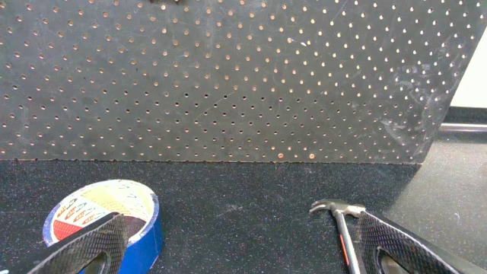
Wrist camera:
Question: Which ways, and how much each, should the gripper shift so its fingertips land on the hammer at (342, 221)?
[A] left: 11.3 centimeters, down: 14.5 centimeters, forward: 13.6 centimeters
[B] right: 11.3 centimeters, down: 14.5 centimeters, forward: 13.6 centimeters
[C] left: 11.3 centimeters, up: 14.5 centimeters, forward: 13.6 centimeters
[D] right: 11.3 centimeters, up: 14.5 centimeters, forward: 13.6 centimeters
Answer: B

